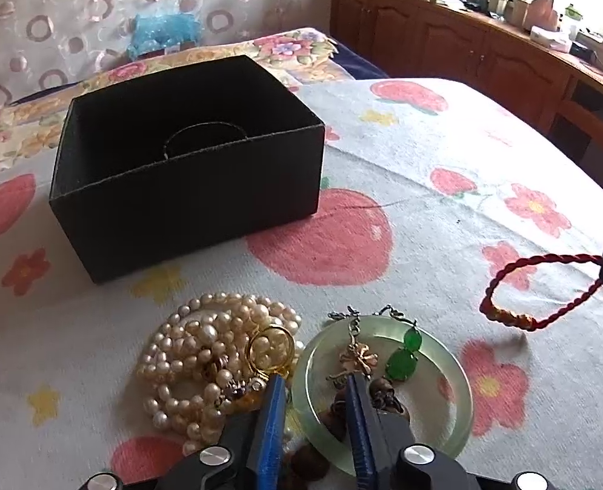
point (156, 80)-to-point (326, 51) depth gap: 97.2 cm
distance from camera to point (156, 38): 161.3 cm
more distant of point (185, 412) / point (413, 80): Point (413, 80)
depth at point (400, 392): 13.7 cm
